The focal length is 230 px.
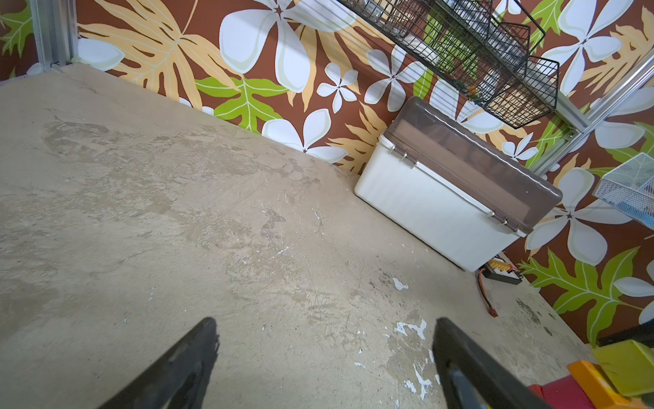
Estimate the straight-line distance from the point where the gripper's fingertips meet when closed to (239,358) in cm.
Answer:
14.7

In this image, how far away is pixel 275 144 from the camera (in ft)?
1.71

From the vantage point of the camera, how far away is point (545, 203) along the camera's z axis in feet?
1.34

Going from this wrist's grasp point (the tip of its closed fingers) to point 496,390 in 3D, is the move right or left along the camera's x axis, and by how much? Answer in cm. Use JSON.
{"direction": "right", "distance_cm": 4.7}

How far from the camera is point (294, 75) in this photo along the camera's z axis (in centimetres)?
50.1

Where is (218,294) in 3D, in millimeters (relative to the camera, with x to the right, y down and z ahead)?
(-106, 86, 227)

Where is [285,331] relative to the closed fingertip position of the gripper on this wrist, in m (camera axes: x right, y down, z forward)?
(-0.040, 0.071, 0.138)

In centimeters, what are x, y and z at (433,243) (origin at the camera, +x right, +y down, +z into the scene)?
(23.5, 8.5, 49.8)

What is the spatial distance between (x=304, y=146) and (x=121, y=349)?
19.73 inches

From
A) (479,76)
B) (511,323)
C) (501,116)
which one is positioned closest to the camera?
(511,323)

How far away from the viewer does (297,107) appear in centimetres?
54.2

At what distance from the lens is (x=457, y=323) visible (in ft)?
1.21

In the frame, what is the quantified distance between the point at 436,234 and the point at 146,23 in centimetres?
67.4

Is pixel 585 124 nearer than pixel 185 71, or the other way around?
pixel 185 71

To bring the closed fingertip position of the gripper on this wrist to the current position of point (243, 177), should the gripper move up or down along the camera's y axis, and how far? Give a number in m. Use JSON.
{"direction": "up", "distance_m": 0.089}

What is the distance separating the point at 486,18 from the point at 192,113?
61.0 cm

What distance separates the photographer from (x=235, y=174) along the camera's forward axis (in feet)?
1.24

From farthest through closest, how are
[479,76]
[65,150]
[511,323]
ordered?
1. [479,76]
2. [511,323]
3. [65,150]

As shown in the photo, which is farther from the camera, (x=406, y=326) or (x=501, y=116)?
(x=501, y=116)

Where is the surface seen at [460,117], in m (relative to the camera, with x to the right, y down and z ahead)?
(0.366, -0.214, 0.620)

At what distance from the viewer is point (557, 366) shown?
41.8 cm

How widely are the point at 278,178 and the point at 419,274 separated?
0.31m

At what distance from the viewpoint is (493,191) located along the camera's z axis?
1.404ft

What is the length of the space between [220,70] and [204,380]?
1.739ft

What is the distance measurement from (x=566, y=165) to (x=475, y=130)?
33.4cm

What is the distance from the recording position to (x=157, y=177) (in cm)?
29.7
